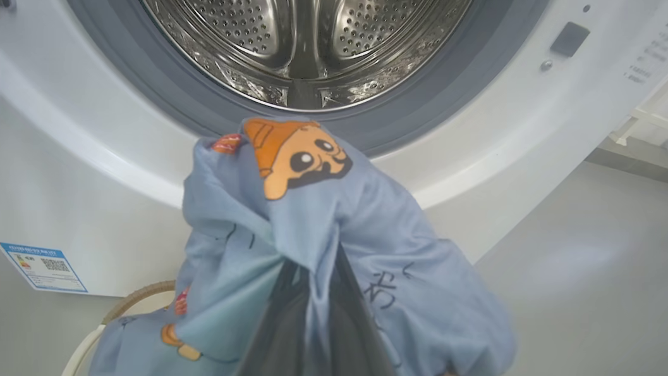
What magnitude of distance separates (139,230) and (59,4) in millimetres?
215

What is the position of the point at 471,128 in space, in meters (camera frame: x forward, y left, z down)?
(0.298, -0.131, -0.057)

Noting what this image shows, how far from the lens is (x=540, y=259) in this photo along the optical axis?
0.778 meters

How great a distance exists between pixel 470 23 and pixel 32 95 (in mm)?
360

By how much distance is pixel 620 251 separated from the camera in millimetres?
911

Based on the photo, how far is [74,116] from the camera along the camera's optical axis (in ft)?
0.786

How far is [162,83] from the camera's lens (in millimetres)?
236

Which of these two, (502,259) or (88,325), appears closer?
(88,325)

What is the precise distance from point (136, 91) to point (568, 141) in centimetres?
38.4

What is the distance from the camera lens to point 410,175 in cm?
33.3

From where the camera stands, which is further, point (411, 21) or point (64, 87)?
point (411, 21)

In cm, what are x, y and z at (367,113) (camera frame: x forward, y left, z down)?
(32.6, -3.5, -7.8)

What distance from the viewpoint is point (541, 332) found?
2.023 ft

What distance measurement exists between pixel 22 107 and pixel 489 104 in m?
0.379

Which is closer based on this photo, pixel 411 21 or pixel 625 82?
pixel 625 82

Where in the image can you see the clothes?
(273,220)

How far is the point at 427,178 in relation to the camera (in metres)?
0.335

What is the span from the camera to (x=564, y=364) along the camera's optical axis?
576 millimetres
